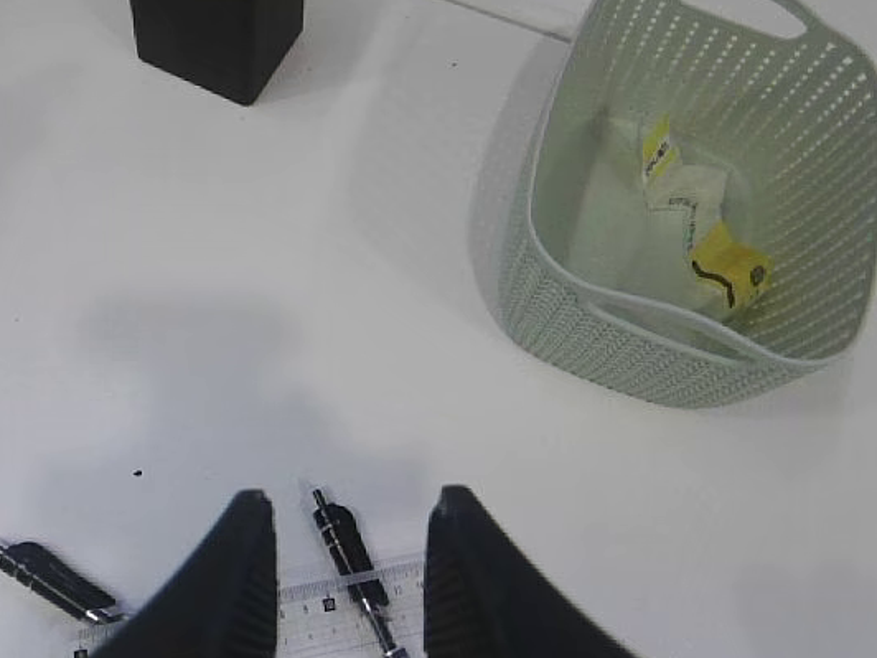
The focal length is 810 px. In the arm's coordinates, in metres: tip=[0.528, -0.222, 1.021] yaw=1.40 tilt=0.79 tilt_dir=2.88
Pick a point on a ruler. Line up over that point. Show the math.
Ruler: pixel (322, 622)
Where the gripper would land: (282, 602)
Error right in the image ≈ 0.017 m
Error up in the image ≈ -0.008 m
Image right, in the arm's axes = (cos(yaw), sin(yaw)) = (cos(1.40), sin(1.40)) = (0.170, 0.985)
Image up, in the arm's axes = (-sin(yaw), cos(yaw)) = (-0.985, 0.170)
Move = error right × image right + error up × image up = 0.017 × (0.170, 0.985) + (-0.008) × (-0.985, 0.170) = (0.011, 0.015) m
Goal = tip + move = (0.528, -0.222) + (0.011, 0.015) = (0.539, -0.207) m
Length of the move = √(0.011² + 0.015²) = 0.019 m
Already lined up (within 0.02 m)? 0.019 < 0.02, so yes
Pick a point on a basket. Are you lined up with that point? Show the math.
Basket: pixel (778, 111)
Where the gripper would land: (282, 602)
Error right in the image ≈ 0.272 m
Error up in the image ≈ 0.261 m
Image right, in the arm's axes = (cos(yaw), sin(yaw)) = (cos(1.40), sin(1.40)) = (0.170, 0.985)
Image up, in the arm's axes = (-sin(yaw), cos(yaw)) = (-0.985, 0.170)
Move = error right × image right + error up × image up = 0.272 × (0.170, 0.985) + 0.261 × (-0.985, 0.170) = (-0.211, 0.312) m
Goal = tip + move = (0.528, -0.222) + (-0.211, 0.312) = (0.317, 0.090) m
Length of the move = √((-0.211)² + 0.312²) = 0.377 m
Lined up (within 0.02 m)? 0.377 ≥ 0.02, so no
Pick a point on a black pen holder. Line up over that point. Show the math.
Black pen holder: pixel (218, 35)
Where the gripper would land: (282, 602)
Error right in the image ≈ -0.039 m
Error up in the image ≈ 0.281 m
Image right, in the arm's axes = (cos(yaw), sin(yaw)) = (cos(1.40), sin(1.40)) = (0.170, 0.985)
Image up, in the arm's axes = (-sin(yaw), cos(yaw)) = (-0.985, 0.170)
Move = error right × image right + error up × image up = -0.039 × (0.170, 0.985) + 0.281 × (-0.985, 0.170) = (-0.283, 0.009) m
Goal = tip + move = (0.528, -0.222) + (-0.283, 0.009) = (0.245, -0.213) m
Length of the move = √((-0.283)² + 0.009²) = 0.283 m
Already lined up (within 0.02 m)? 0.283 ≥ 0.02, so no
